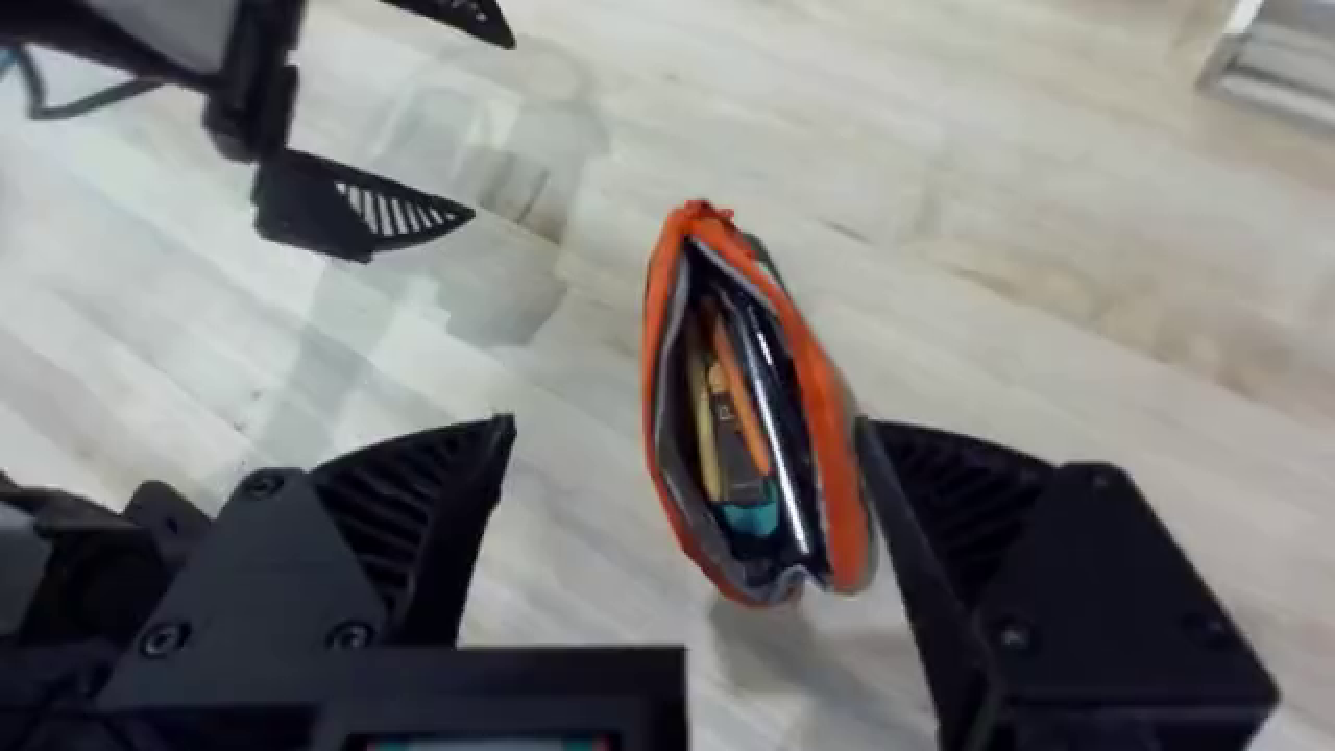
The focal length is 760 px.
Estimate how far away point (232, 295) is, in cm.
58.6
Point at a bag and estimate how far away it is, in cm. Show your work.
Position in the image: (747, 399)
Edge pixels: (714, 210), (777, 601)
Span in pixels = sqrt((777 - 714)**2 + (601 - 210)**2) = 396 px
True span ~ 21.0 cm
Distance = focal length * true span / span in pixels = 760 * 21.0 / 396 = 40.3 cm
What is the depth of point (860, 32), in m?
0.519
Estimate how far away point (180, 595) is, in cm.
11.7
